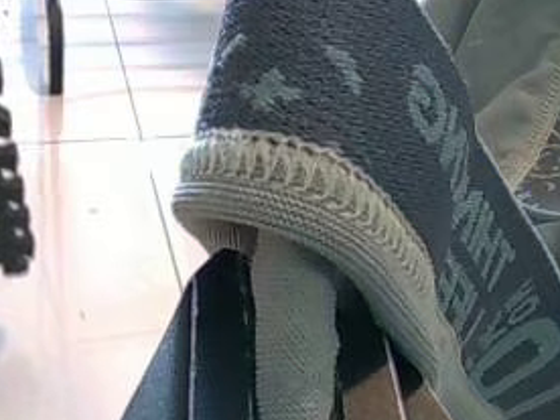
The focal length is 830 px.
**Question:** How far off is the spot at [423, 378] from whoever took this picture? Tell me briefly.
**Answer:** The camera depth at the spot at [423, 378] is 8.1 centimeters.

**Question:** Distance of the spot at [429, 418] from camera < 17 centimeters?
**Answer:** Yes

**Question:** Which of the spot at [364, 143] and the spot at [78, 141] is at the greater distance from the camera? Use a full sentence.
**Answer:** Between the spot at [364, 143] and the spot at [78, 141], the one lying at greater depth is the spot at [78, 141].

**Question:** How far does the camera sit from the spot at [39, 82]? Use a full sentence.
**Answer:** The spot at [39, 82] appears at a camera distance of 139.8 centimeters.

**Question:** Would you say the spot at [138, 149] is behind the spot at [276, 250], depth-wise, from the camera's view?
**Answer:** Yes

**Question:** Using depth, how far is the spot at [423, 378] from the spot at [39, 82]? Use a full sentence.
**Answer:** A straight line from the spot at [423, 378] to the spot at [39, 82] would be 140.7 centimeters long.

